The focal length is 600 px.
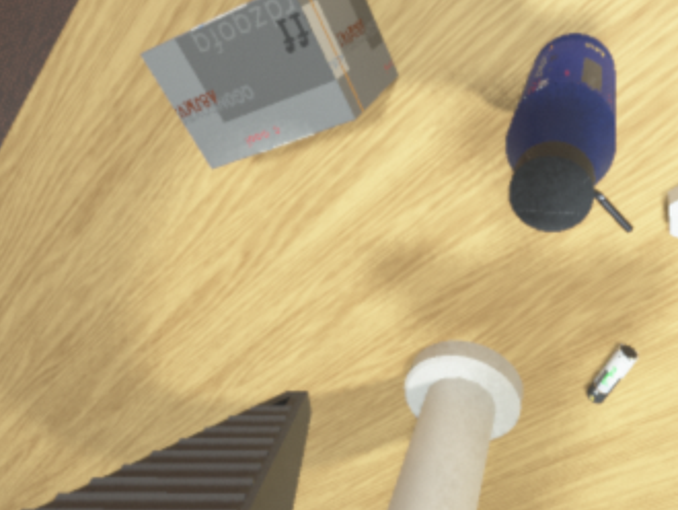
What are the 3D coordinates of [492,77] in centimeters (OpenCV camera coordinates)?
(8.6, -9.9, 32.6)

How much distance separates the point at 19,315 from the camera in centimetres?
61.3

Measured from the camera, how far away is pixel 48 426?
2.338 feet

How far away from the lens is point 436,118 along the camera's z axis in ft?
1.15

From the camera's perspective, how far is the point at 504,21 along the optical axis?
0.31 meters

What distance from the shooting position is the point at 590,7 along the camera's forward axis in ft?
0.94

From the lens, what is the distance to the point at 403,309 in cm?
44.1

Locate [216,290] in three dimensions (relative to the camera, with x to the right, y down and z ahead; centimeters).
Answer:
(-9.1, 2.8, 50.1)

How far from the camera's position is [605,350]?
0.39 metres

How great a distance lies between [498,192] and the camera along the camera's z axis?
36.2 centimetres
